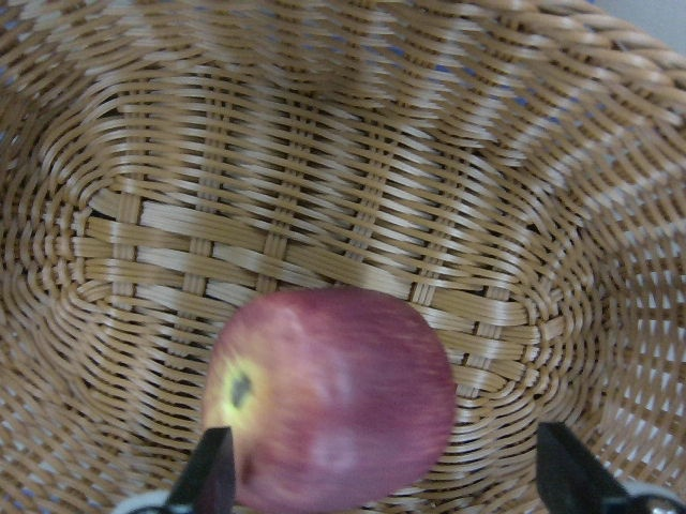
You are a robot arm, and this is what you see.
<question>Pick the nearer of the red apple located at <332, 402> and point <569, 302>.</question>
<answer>The red apple located at <332, 402> and point <569, 302> differ in depth, and the closer of them is the red apple located at <332, 402>.</answer>
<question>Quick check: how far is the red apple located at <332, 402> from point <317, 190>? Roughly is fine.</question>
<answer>The actual distance between the red apple located at <332, 402> and point <317, 190> is close to 9 cm.</answer>
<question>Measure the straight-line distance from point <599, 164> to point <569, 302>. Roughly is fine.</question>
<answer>distance from point <599, 164> to point <569, 302> is roughly 6 cm</answer>
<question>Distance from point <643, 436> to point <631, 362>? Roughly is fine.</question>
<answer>Taking depth into account, point <631, 362> and point <643, 436> are 3 cm apart.</answer>
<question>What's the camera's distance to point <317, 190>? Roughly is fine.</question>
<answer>The depth of point <317, 190> is 21 cm.</answer>
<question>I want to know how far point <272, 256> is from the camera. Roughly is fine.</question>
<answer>Seen from the camera, point <272, 256> lies at a depth of 21 cm.</answer>
